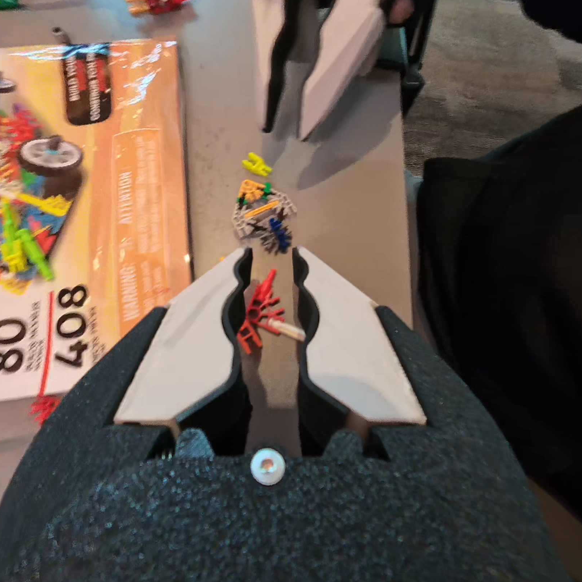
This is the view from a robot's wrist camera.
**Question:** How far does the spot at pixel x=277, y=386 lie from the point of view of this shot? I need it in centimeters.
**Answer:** The spot at pixel x=277, y=386 sits about 17.4 cm away.

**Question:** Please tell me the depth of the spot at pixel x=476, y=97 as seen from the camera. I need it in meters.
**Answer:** The depth is 1.179 m.

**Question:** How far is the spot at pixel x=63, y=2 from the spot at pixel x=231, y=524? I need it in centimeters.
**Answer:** Best guess: 35.9 cm.

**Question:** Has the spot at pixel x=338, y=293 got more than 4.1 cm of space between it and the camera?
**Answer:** Yes.

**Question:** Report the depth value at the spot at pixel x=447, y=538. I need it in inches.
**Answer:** About 1.8 in.

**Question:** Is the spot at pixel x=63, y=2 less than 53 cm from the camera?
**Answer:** Yes.

